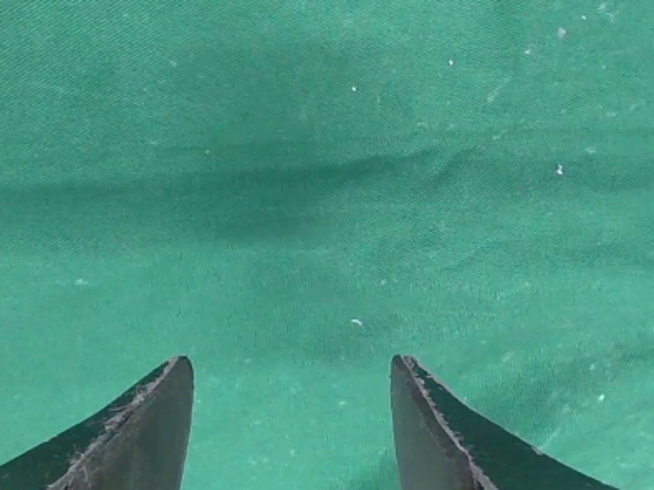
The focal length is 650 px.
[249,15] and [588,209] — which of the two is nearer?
[249,15]

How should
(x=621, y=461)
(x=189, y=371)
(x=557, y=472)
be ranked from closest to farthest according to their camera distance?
(x=557, y=472) < (x=189, y=371) < (x=621, y=461)

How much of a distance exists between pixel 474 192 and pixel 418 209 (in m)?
0.018

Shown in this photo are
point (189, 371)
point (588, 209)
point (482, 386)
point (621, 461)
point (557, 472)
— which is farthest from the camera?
point (621, 461)

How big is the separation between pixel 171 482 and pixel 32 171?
0.339 feet

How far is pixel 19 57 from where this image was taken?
166 mm

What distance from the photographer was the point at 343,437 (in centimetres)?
24.3

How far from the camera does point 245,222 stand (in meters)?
0.195

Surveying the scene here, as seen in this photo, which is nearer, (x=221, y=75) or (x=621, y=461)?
(x=221, y=75)

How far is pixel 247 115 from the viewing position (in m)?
0.178

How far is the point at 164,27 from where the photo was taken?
0.165 meters

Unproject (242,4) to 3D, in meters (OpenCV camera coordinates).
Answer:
(-0.021, -0.061, 0.163)

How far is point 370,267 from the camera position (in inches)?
8.11

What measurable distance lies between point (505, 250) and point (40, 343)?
6.09 inches

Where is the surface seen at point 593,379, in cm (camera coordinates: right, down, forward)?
(9.9, 5.0, 23.7)

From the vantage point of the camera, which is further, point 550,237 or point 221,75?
point 550,237

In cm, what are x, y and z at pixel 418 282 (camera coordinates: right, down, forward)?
(3.0, 1.2, 21.0)

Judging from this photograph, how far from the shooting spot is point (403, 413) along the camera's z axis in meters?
0.124

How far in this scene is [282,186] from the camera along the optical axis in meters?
0.190

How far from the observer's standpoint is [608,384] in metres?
0.239

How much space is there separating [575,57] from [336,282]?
0.096 m

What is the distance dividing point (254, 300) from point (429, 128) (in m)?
0.078

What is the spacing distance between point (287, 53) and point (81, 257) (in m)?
0.088
